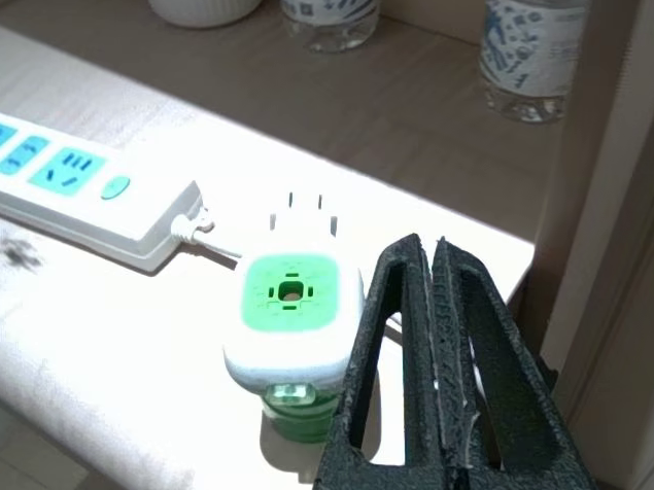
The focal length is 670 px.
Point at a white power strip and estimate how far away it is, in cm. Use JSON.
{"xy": [101, 198], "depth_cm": 36.4}
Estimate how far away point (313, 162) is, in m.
0.41
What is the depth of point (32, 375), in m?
0.32
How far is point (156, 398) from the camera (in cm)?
30.6
